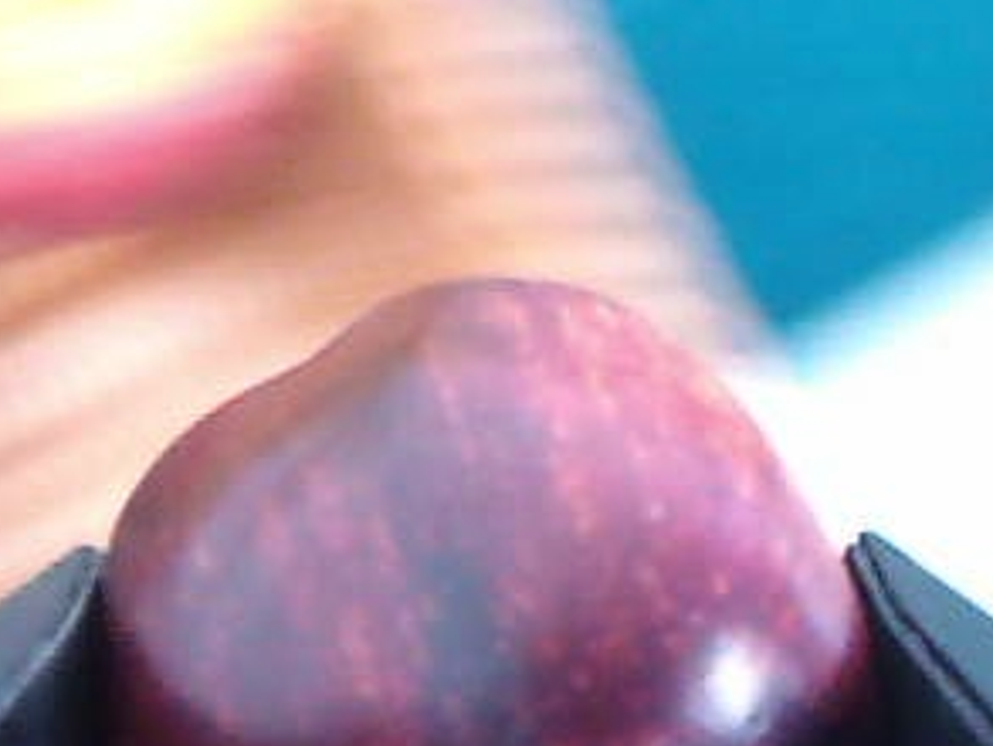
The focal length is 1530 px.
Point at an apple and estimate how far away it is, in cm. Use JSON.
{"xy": [496, 713], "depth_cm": 9.7}
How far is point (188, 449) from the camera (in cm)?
12.2
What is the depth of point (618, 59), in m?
0.32
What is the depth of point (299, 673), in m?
0.10
